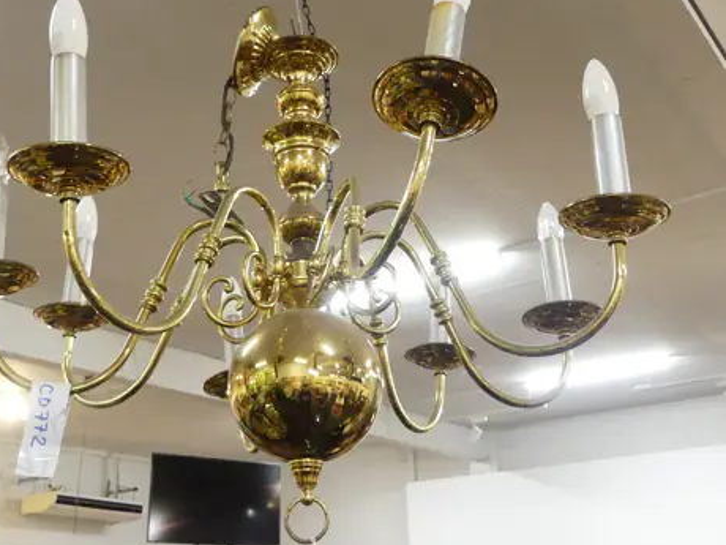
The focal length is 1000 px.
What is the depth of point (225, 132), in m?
1.247
